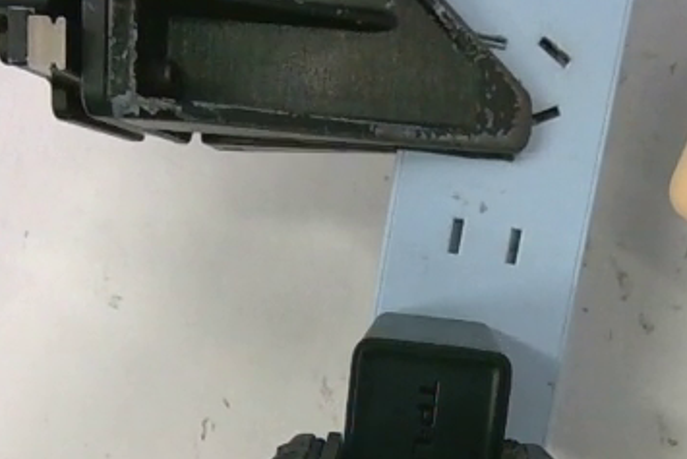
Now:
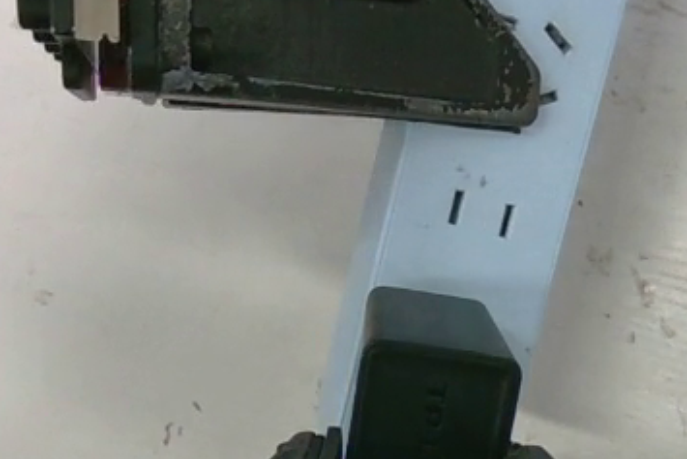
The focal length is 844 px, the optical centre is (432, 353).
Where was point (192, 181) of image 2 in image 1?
[224, 186]
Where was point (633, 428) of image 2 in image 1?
[609, 434]
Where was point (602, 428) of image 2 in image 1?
[579, 433]
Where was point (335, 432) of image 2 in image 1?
on the gripper
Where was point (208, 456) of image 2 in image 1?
[234, 450]
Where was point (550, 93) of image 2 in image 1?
moved
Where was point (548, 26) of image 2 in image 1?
moved
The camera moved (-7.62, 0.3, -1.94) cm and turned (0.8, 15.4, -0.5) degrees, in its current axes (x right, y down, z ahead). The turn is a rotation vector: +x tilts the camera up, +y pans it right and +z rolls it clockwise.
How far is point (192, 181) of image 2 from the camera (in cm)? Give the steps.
Match in image 1: (224, 186)
Lens distortion: small
With the camera's turn undone = (224, 186) rotated by (-0.8, -15.4, 0.5) degrees = (-38, 177)
Parallax in x = -38 − 192 = -230 px
Pixels from centre = -38 − 432 = -470 px
Depth = (focal length × move right − pixels from centre × move ahead) / parallax = (844 × (-7.62) − (-470) × (-1.94)) / (-230) = (-6431.28 − 911.8) / (-230) = -7343.08 / (-230) = 31.9 cm
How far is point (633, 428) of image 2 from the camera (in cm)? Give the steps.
Match in image 1: (609, 434)
Lens distortion: small
With the camera's turn undone = (609, 434) rotated by (-0.8, -15.4, 0.5) degrees = (379, 445)
Parallax in x = 379 − 633 = -254 px
Pixels from centre = 379 − 432 = -53 px
Depth = (focal length × move right − pixels from centre × move ahead) / parallax = (844 × (-7.62) − (-53) × (-1.94)) / (-254) = (-6431.28 − 102.82) / (-254) = -6534.1 / (-254) = 25.7 cm
